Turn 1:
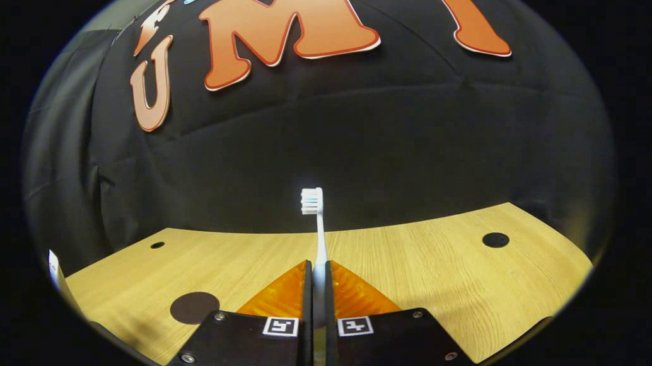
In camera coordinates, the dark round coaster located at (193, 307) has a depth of 20.2 centimetres.
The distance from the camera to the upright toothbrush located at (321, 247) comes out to 15.7 centimetres.
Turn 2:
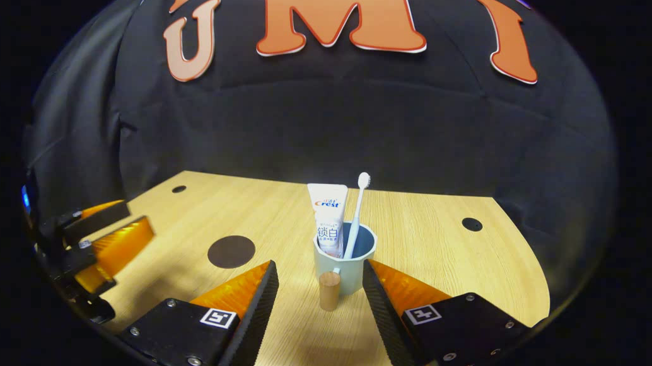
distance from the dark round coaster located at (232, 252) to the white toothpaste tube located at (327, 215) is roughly 22.1 centimetres
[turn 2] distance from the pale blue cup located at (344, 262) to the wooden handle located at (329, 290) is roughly 3.8 centimetres
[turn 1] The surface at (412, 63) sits 26.1 centimetres from the camera.
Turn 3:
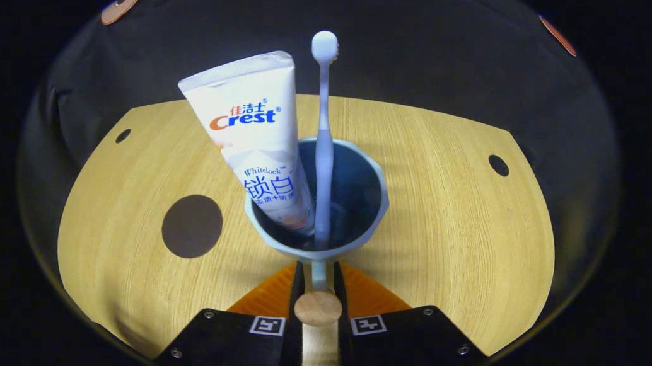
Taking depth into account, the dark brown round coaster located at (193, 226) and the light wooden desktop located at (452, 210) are 30.1 centimetres apart.
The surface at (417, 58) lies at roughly 24.2 centimetres from the camera.
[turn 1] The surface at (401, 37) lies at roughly 24.1 centimetres from the camera.
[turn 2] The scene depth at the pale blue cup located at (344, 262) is 19.5 centimetres.
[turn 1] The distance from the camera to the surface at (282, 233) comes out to 46.4 centimetres.
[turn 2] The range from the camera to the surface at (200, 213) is 41.7 centimetres.
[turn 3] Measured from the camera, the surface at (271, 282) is 10.5 centimetres away.
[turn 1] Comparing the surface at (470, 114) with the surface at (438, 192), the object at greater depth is the surface at (438, 192).
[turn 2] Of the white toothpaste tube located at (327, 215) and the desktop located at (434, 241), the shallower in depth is the white toothpaste tube.
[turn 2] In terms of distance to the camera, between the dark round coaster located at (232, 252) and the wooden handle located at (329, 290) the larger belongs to the dark round coaster.
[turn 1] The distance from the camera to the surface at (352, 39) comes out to 25.8 centimetres.
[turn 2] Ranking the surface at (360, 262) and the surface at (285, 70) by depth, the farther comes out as the surface at (285, 70).
